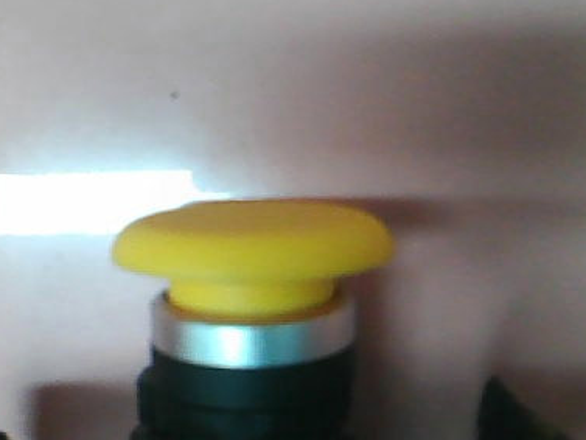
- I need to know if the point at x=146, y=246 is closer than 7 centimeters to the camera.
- no
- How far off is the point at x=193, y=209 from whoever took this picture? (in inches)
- 4 inches
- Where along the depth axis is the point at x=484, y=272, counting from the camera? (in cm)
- 13 centimeters
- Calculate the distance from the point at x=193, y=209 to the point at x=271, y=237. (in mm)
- 18 millimeters
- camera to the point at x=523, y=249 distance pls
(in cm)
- 13 centimeters
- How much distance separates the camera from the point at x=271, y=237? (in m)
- 0.10 meters
